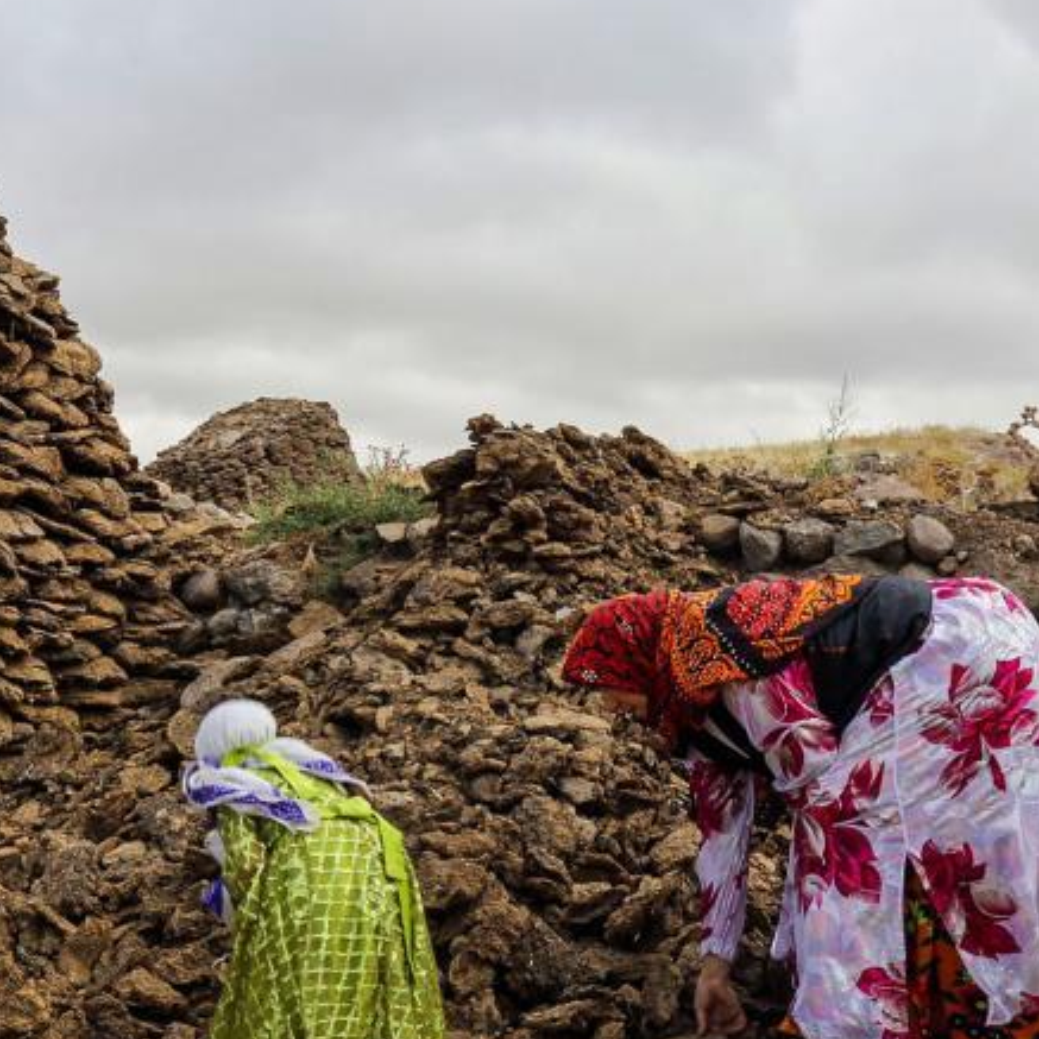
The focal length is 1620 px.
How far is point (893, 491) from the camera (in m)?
7.221
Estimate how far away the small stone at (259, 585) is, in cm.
723.8
